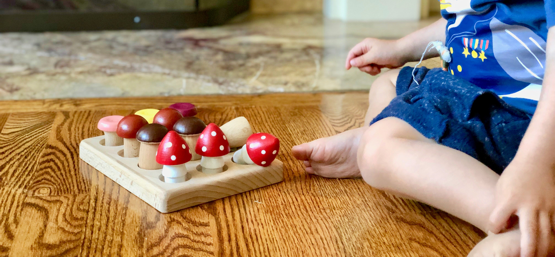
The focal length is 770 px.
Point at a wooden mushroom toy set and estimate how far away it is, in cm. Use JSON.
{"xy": [182, 156], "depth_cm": 84.1}
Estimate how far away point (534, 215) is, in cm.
69.6
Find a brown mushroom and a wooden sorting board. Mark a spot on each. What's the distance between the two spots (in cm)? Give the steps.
Brown mushroom: pixel (150, 145), depth ≈ 87.9 cm
Wooden sorting board: pixel (177, 190), depth ≈ 84.1 cm
Difference across the image ≈ 6.1 cm
Depth difference = 87.9 - 84.1 = 3.8 cm
Straight-line distance = sqrt(difference across the image^2 + depth difference^2) = sqrt(6.1^2 + 3.8^2) = 7.2 cm
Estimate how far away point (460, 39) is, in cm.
92.5
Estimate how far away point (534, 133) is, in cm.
72.8
